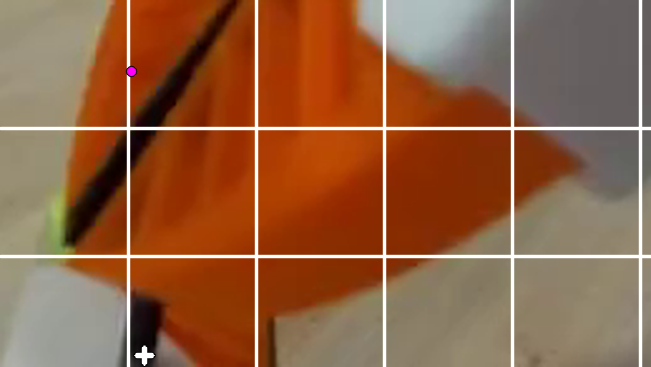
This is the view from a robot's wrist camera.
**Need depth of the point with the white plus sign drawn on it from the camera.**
approx. 5.2 in

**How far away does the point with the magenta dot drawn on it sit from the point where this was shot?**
approx. 5.7 in

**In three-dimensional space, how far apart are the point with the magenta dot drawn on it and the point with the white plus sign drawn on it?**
approx. 1.8 in

